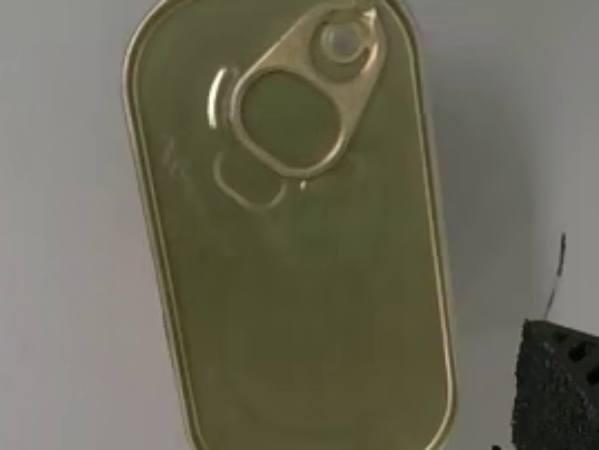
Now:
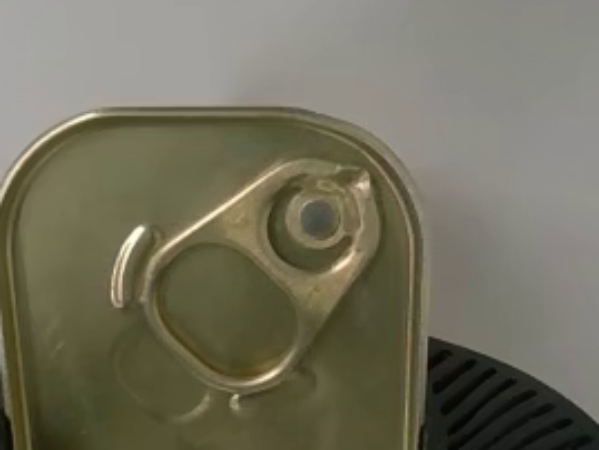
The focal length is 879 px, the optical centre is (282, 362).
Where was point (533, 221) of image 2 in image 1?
[589, 76]
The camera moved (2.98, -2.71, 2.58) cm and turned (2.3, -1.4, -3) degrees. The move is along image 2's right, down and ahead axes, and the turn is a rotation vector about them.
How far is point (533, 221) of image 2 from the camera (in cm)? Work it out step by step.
Same point in image 1: (589, 76)
Lens distortion: small
With the camera's turn undone = (589, 76) rotated by (-2.3, 1.4, 3) degrees = (623, 129)
Parallax in y = 129 - 221 = -92 px
Pixels from centre = 129 - 362 = -233 px
Depth = (focal length · move down - pixels from centre · move ahead) / parallax = (879 · (-2.71) - (-233) · 2.58) / (-92) = (-2382.09 - (-601.14)) / (-92) = -1780.95 / (-92) = 19.4 cm
